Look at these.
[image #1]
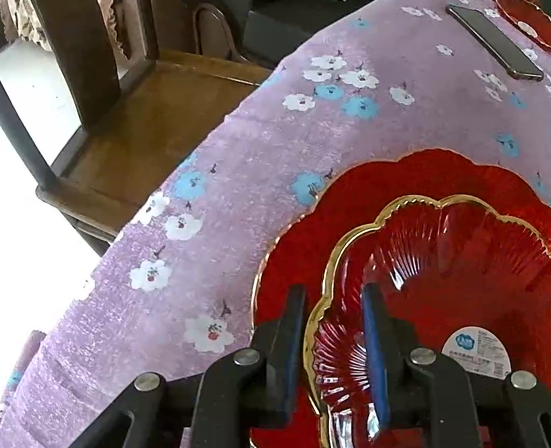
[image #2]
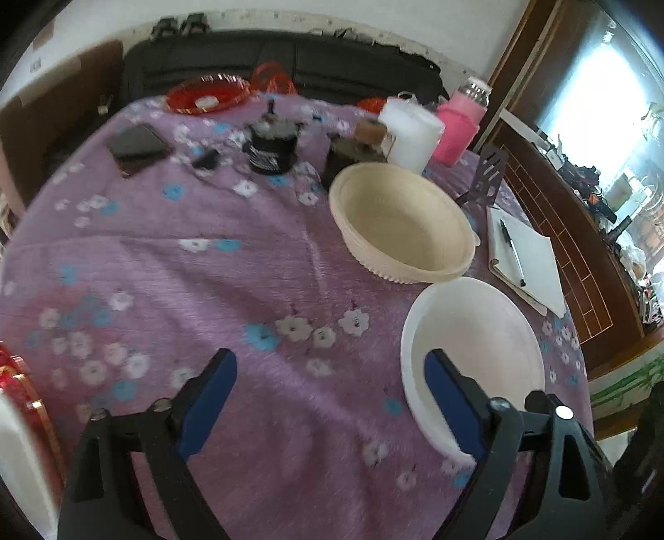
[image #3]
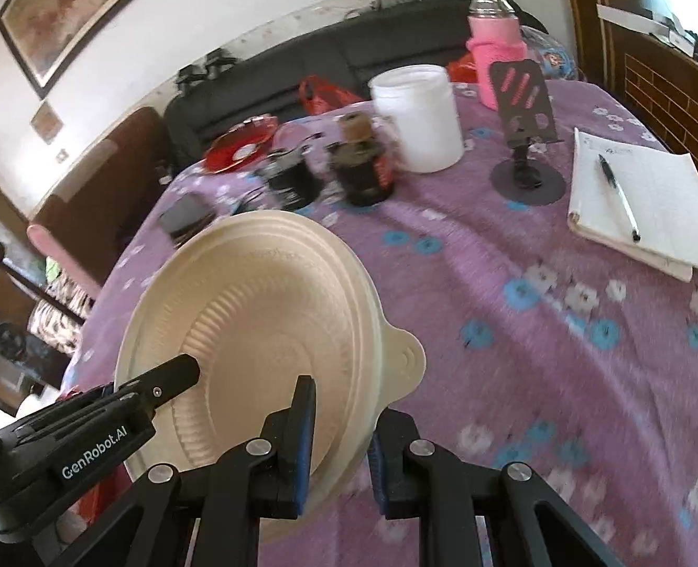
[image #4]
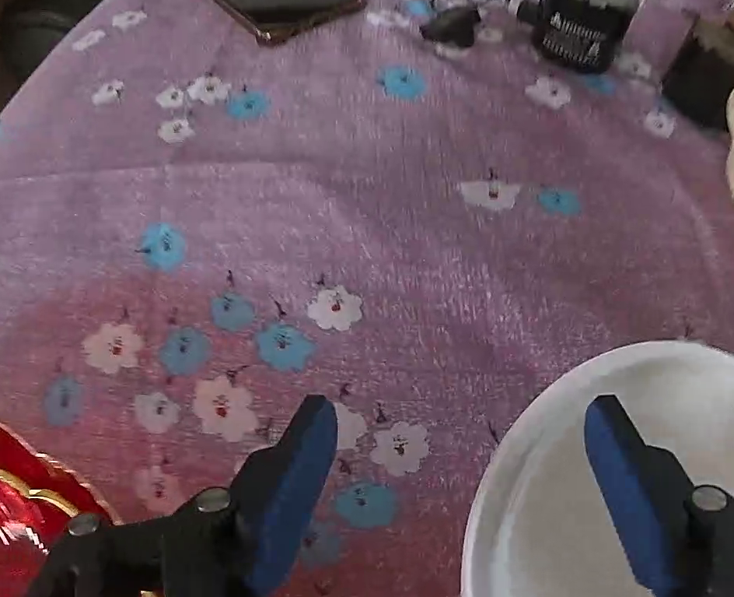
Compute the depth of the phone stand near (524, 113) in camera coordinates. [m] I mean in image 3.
0.231 m
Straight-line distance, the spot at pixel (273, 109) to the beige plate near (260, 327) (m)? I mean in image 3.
1.369 m
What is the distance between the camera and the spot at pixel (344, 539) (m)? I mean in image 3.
0.151 m
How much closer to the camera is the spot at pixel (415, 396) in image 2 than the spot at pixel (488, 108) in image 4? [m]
0.099 m
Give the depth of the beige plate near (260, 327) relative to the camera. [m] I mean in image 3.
0.163 m
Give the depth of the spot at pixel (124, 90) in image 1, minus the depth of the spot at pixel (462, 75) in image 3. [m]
-0.171 m
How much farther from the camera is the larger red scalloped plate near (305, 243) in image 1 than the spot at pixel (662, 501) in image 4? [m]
0.057 m
